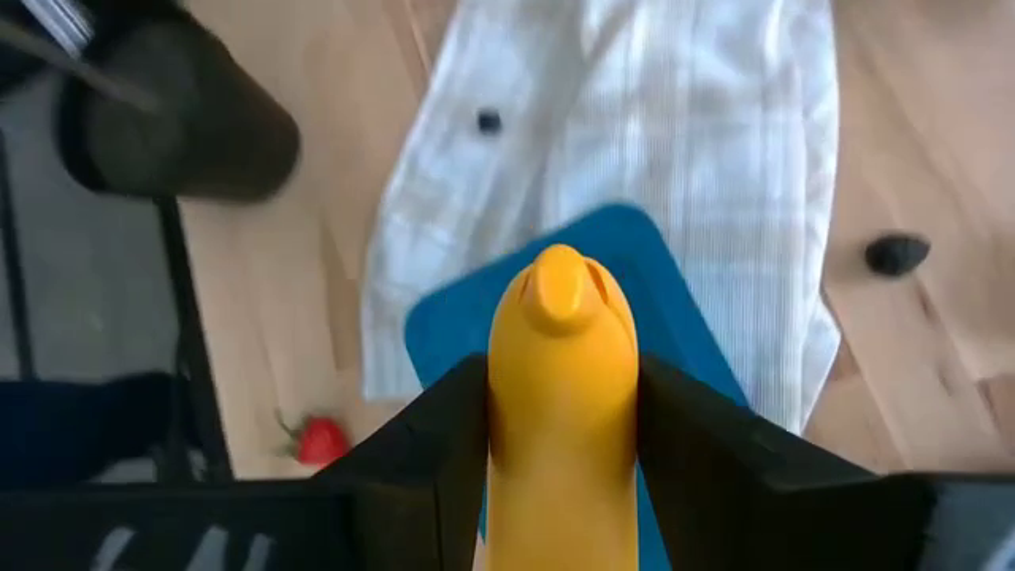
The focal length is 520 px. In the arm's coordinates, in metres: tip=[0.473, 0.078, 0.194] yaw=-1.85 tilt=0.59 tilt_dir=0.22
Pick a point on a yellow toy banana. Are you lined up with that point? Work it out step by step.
Yellow toy banana: pixel (560, 405)
Going straight down, the gripper lands at: (566, 374)
Offset right in the picture ~ 0.004 m
Offset up in the picture ~ -0.005 m
Picture right, in the arm's axes = (cos(yaw), sin(yaw)) = (cos(-1.85), sin(-1.85)) = (-0.276, -0.961)
Picture up, in the arm's axes = (-sin(yaw), cos(yaw)) = (0.961, -0.276)
Move = offset right * picture right + offset up * picture up = 0.004 * (-0.276, -0.961) + (-0.005) * (0.961, -0.276) = (-0.006, -0.002) m
Goal = tip + move = (0.473, 0.078) + (-0.006, -0.002) = (0.467, 0.076) m
Length of the move = sqrt((-0.006)**2 + (-0.002)**2) = 0.006 m
Lined up (within 0.02 m)? 0.006 < 0.02, so yes
